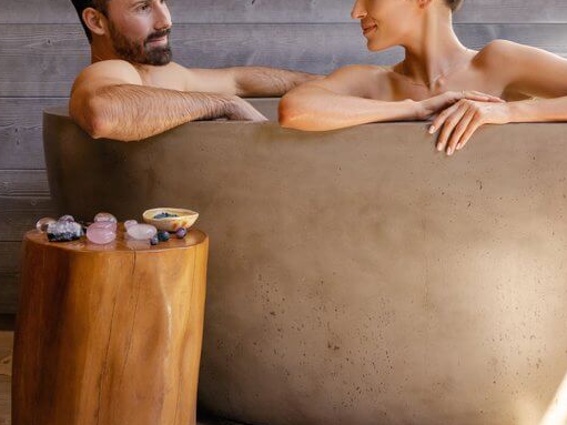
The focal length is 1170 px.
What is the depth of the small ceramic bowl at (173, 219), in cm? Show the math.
Edge pixels: (142, 217), (198, 219)
Actual size ≈ 10.0 cm
Size in the image = √((198 - 142)² + (219 - 217)²) = 56 px
Depth = focal length × actual size / size in the image = 1170 × 10.0 / 56 = 208.9 cm
